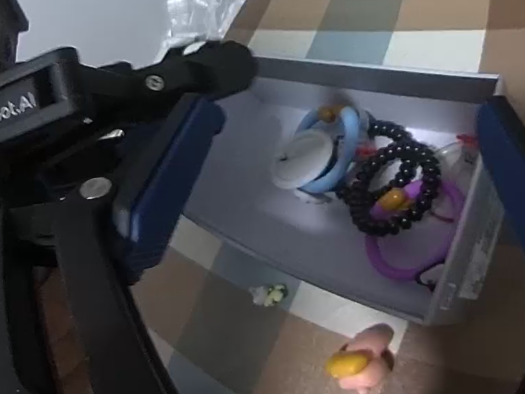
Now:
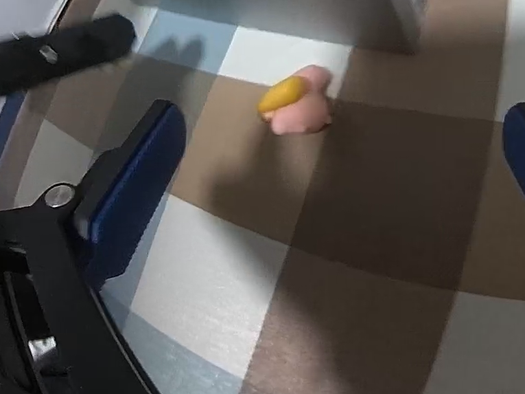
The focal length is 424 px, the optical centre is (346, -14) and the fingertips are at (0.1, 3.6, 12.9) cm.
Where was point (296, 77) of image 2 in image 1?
[360, 349]
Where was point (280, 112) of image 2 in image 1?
[345, 378]
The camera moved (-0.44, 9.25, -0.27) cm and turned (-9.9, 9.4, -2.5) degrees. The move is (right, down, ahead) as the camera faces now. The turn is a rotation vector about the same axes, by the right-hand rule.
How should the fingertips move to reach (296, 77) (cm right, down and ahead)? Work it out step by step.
In image 1: (360, 349)
Lens distortion: too large to triangulate
Depth: about 14.7 cm
Right of the camera = (x - centre x) * depth / focal length = (296 - 346) * 14.7 / 424 = -1.7 cm
Down from the camera = (y - centre y) * depth / focal length = (77 - (-14)) * 14.7 / 424 = 3.2 cm
From the fingertips = (right, down, depth) - fingertips = (-1.7, 3.2, 14.7) - (0.1, 3.6, 12.9) = (-1.8, -0.4, 1.8) cm
Between the fingers? no
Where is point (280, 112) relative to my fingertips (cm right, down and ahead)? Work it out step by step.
In image 1: (345, 378)
Lens distortion: too large to triangulate
Depth: about 14.5 cm
Right of the camera: about -2.3 cm
Down from the camera: about 4.5 cm
From the fingertips = (right, down, depth) - fingertips = (-2.3, 4.5, 14.5) - (0.1, 3.6, 12.9) = (-2.4, 0.9, 1.6) cm
Between the fingers? maybe
